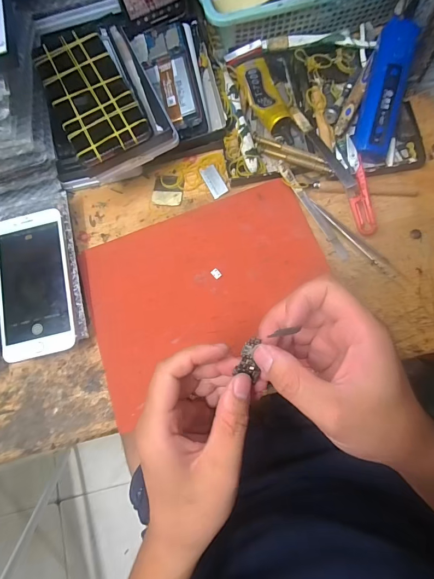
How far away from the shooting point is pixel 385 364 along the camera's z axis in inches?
7.92

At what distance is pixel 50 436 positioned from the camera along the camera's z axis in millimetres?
336

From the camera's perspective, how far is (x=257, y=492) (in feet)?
1.333

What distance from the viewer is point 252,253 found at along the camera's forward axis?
360mm

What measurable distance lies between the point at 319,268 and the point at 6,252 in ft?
1.093

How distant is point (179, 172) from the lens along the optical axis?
15.70 inches

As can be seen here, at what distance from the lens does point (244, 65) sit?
38.2cm

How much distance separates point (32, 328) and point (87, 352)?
5.9cm

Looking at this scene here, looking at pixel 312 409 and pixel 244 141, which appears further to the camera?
pixel 244 141

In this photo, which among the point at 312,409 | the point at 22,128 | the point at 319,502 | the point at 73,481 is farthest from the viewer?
the point at 73,481

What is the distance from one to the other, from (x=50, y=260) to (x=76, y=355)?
0.104 m

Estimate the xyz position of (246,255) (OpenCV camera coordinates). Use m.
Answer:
(0.032, -0.036, 0.360)

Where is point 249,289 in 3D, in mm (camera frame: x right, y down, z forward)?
(34, 0, 349)

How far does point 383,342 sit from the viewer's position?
0.203 m

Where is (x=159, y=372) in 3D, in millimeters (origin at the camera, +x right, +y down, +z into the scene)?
(-38, 55, 222)

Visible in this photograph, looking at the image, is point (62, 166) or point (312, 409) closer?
point (312, 409)

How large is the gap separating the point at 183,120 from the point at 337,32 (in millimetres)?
216

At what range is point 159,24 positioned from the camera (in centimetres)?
40.4

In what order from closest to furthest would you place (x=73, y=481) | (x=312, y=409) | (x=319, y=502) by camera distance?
(x=312, y=409) < (x=319, y=502) < (x=73, y=481)

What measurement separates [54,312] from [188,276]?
0.141 meters

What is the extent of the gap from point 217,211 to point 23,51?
0.837ft

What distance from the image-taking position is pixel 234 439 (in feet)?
0.717

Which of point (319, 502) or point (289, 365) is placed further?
point (319, 502)
